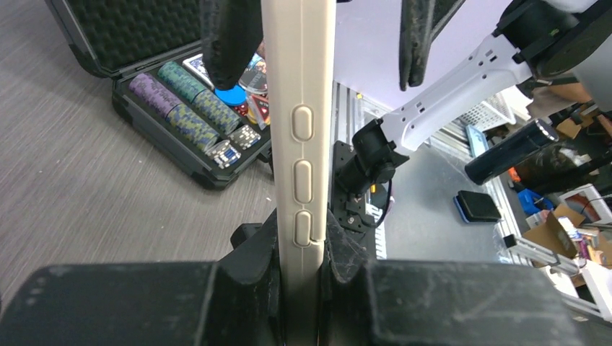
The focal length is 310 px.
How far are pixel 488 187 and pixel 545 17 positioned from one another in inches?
24.52

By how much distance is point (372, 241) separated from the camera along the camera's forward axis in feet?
1.839

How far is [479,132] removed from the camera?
1.034m

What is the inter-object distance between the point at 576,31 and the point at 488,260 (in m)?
0.515

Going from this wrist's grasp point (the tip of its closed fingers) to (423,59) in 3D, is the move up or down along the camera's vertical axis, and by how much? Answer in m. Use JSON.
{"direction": "up", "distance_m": 0.048}

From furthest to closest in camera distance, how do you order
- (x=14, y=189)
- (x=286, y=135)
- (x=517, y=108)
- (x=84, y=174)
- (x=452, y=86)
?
(x=517, y=108)
(x=452, y=86)
(x=84, y=174)
(x=14, y=189)
(x=286, y=135)

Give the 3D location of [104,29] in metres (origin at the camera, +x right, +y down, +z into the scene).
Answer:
(-0.278, -0.198, 0.425)

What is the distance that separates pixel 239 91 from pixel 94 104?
211 mm

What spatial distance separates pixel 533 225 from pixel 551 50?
3.006 metres

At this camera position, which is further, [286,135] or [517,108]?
[517,108]

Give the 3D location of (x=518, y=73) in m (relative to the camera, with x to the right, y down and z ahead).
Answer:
(0.261, -0.124, 0.379)

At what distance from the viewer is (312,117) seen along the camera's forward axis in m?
0.061

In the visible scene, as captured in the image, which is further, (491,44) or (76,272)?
(491,44)

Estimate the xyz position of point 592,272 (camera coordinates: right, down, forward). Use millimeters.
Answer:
(763, 263, 824)

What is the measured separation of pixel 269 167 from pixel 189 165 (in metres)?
0.145

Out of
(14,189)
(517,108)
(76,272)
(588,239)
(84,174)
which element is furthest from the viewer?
(588,239)

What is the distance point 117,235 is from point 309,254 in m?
0.373

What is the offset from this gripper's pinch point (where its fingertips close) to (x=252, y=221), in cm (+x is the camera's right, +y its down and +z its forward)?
(-7.7, 5.4, 32.1)

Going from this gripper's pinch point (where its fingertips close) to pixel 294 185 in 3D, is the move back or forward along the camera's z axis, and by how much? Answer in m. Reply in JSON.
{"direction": "back", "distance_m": 0.080}

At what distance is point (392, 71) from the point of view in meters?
0.753

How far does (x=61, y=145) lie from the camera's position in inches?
15.63

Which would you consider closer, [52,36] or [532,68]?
[532,68]

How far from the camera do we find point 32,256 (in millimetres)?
324

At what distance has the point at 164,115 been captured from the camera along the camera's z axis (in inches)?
16.91

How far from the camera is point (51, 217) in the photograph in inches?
13.80

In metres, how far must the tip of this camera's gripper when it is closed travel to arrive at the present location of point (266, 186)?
0.374

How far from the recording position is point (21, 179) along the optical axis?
357 mm
